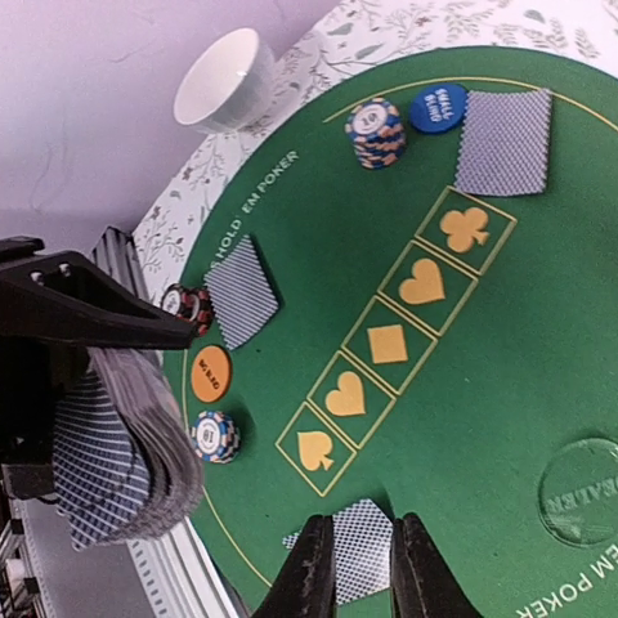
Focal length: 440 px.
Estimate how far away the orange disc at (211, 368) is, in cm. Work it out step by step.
Real size ≈ 4.9 cm
Edges: (211, 345), (211, 402)
Apparent size = 402 - 345 = 57 px
Depth = focal length · real size / apparent size = 440 · 4.9 / 57 = 37.8 cm
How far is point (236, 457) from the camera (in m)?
0.33
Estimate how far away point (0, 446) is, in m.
0.12
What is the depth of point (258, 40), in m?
0.35
